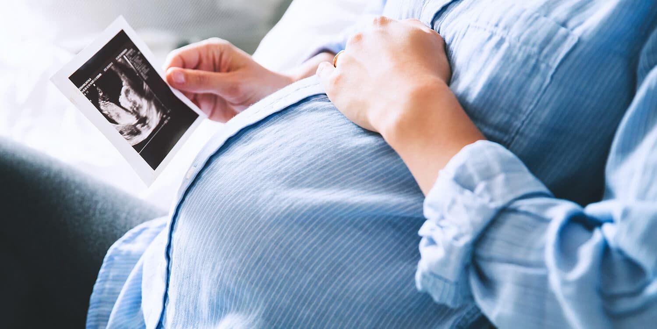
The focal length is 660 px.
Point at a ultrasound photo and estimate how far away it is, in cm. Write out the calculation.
Position in the image: (133, 98)
Edge pixels: (97, 52), (173, 146)
Apparent size = √((173 − 97)² + (146 − 52)²) = 121 px
Physical size ≈ 9.0 cm
Distance from the camera = focal length × physical size / apparent size = 660 × 9.0 / 121 = 49.1 cm
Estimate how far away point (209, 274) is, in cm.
39.4
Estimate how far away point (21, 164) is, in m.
0.506
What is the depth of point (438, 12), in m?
0.429
